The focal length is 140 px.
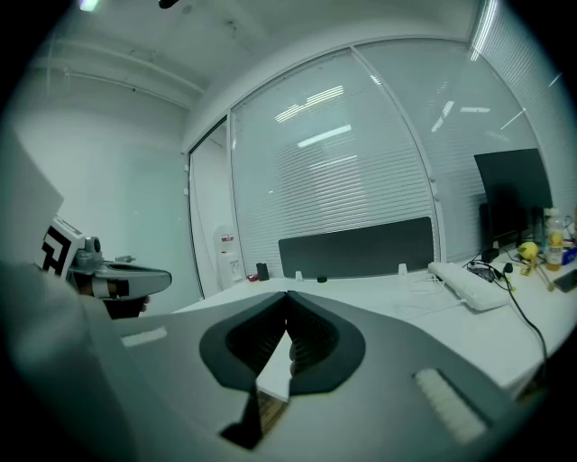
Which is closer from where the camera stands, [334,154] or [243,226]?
[334,154]

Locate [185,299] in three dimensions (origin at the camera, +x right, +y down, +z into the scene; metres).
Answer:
(-1.239, 0.891, 1.286)

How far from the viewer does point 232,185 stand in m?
1.040

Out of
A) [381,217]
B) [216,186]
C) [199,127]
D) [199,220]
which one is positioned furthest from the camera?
[216,186]

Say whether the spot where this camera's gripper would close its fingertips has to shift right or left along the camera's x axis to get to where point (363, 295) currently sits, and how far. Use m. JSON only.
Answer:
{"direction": "right", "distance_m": 0.295}

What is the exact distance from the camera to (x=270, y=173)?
864mm

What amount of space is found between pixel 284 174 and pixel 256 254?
577 millimetres

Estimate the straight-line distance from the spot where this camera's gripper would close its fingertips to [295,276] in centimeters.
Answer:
70.9

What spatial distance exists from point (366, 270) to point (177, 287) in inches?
73.48

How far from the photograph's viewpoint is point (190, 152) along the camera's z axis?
152.3 centimetres

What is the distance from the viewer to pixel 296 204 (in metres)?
0.784

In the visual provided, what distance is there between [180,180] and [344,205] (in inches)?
74.16

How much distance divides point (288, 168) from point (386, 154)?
54.9cm

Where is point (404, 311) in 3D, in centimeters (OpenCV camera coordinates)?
(33.8, 25.4, 28.6)

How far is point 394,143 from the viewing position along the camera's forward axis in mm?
517

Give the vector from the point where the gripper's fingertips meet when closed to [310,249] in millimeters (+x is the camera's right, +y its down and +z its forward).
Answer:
(125, 79, 611)

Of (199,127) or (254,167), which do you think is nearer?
(254,167)

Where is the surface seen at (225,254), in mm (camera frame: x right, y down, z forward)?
(-960, 460, 1956)

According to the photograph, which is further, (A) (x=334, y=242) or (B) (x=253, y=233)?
(B) (x=253, y=233)

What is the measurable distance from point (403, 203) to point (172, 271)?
2.093 metres

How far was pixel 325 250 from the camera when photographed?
677mm

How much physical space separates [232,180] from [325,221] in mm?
821

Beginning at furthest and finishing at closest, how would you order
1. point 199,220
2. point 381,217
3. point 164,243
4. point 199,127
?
1. point 199,220
2. point 199,127
3. point 164,243
4. point 381,217

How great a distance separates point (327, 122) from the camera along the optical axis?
0.670 m

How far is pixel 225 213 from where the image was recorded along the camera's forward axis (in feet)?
7.463

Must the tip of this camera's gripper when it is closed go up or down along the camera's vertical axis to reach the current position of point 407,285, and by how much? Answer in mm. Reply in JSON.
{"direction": "down", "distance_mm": 184}

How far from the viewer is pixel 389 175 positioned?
0.544 meters
